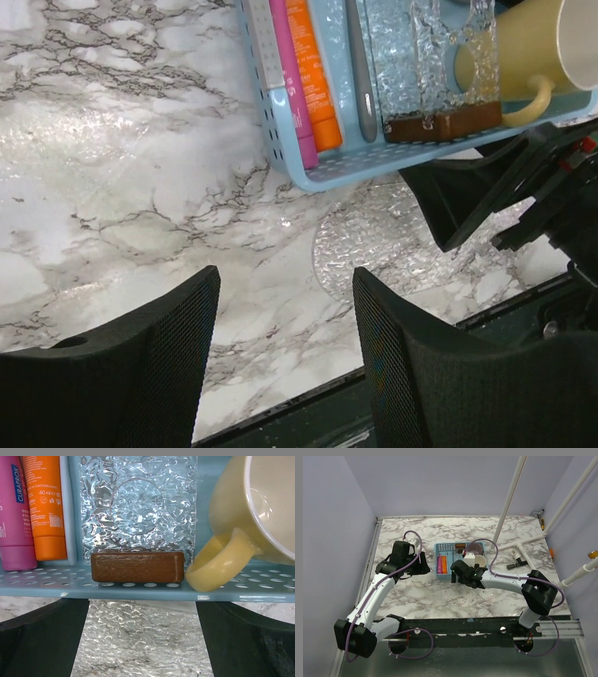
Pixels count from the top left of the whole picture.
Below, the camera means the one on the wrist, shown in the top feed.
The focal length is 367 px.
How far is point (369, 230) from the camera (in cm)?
35.1
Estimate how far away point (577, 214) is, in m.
0.209
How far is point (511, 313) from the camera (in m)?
0.460
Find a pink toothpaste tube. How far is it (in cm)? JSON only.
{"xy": [288, 66], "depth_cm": 24.7}
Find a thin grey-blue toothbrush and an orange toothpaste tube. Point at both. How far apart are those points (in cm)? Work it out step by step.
Thin grey-blue toothbrush: at (360, 70), depth ≈ 28.6 cm
Orange toothpaste tube: at (312, 80), depth ≈ 26.2 cm
Gap in the image plane ≈ 4.2 cm
Depth gap = 28.6 - 26.2 = 2.4 cm
Total distance = √(gap in the image plane² + depth gap²) = √(4.2² + 2.4²) = 4.8 cm
